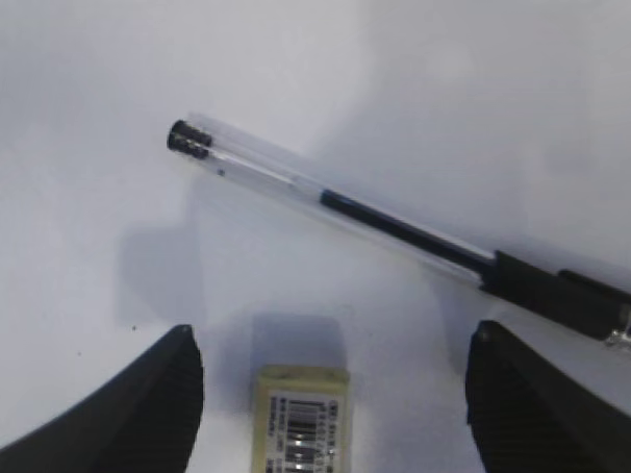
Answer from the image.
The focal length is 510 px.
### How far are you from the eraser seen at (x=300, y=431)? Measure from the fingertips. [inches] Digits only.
1

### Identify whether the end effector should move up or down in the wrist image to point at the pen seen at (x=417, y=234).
up

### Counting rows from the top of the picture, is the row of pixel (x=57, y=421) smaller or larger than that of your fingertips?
larger

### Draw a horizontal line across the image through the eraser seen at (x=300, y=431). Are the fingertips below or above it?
above

